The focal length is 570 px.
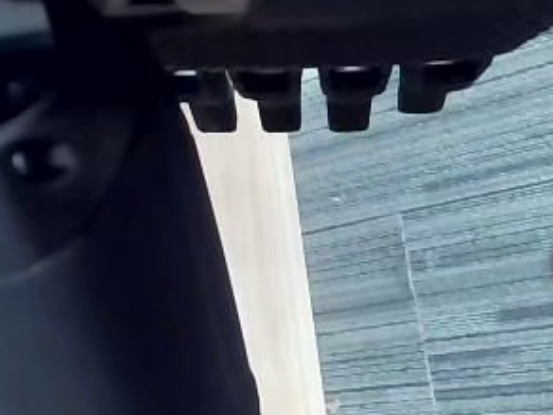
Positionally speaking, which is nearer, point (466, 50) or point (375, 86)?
point (466, 50)

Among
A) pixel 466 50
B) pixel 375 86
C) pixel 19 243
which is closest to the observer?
pixel 19 243

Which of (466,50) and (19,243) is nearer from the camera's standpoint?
(19,243)

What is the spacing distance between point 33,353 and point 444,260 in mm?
594

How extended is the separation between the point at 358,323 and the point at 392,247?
93 millimetres

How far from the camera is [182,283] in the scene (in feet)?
0.215

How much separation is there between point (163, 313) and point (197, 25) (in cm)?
3.2

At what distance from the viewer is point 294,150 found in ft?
2.305

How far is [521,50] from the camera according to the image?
60.7cm

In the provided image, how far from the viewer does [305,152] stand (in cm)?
69.6

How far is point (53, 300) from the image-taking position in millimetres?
52

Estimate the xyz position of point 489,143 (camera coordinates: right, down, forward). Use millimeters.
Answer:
(227, -68, 608)

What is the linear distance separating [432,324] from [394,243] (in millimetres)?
96

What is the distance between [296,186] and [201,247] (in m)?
0.626

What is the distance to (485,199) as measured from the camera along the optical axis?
1.974 ft

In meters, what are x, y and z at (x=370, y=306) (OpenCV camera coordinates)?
(0.105, 0.110, 0.637)

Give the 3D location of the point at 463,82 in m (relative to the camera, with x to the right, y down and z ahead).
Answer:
(0.036, -0.024, 0.110)

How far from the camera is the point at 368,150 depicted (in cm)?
66.4

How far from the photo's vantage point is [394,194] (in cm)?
64.3

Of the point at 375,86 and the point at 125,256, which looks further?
the point at 375,86

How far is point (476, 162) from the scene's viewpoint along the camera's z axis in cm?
61.1

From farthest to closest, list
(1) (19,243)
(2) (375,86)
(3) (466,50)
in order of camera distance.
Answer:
(2) (375,86) → (3) (466,50) → (1) (19,243)
